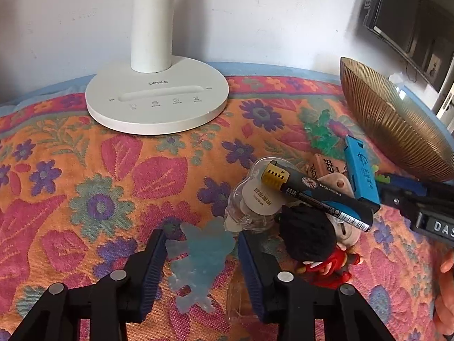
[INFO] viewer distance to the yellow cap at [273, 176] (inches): 4.8
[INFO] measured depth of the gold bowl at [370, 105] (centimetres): 16.9
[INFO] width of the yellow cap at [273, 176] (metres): 0.015
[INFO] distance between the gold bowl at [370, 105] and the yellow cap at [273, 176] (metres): 0.170
